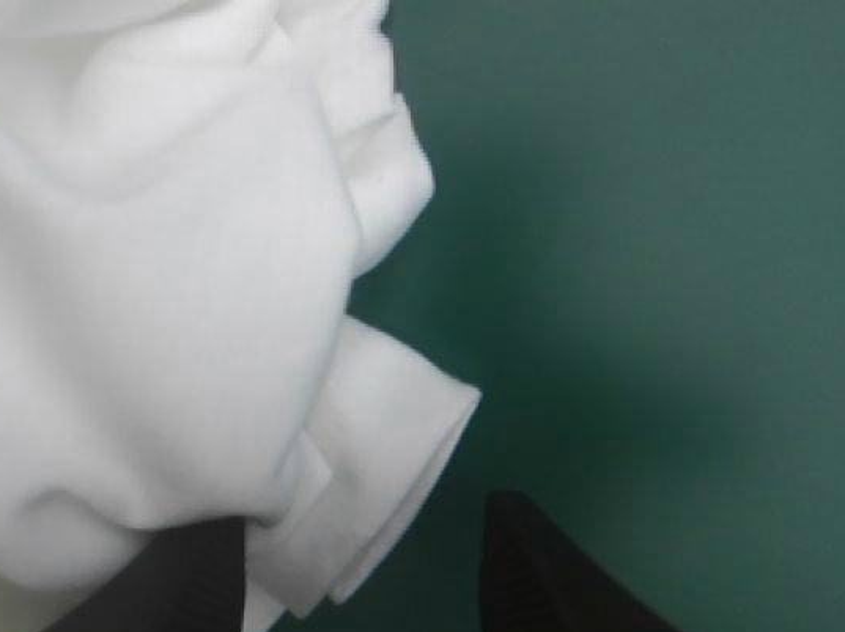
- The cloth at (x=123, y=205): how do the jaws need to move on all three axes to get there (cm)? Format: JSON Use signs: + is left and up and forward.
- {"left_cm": 3.1, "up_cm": 5.4, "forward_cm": -0.3}
